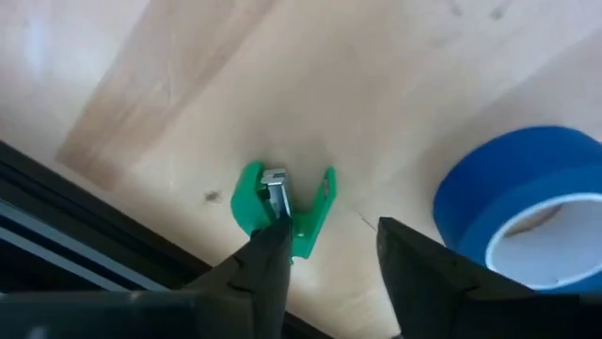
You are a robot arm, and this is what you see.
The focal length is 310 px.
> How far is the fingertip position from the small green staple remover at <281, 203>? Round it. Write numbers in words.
two centimetres
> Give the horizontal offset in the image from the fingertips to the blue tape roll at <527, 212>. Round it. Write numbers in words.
six centimetres right
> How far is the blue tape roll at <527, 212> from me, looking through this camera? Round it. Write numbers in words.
nine centimetres
